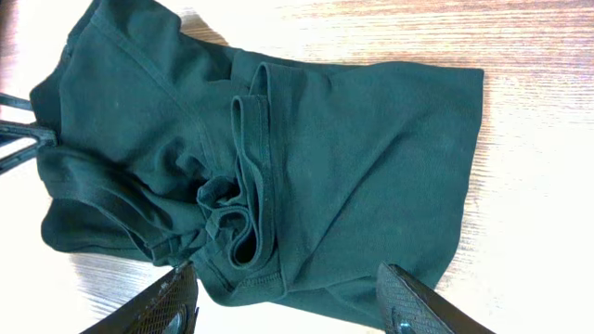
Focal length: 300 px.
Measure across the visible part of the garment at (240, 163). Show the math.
True size ≈ 34.4 cm
Opposite edges: (36, 120), (462, 211)
Size in the image = √((462 - 36)² + (211 - 120)²) = 436 px
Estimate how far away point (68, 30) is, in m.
0.336
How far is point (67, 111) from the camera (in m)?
0.250
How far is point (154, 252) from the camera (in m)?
0.247
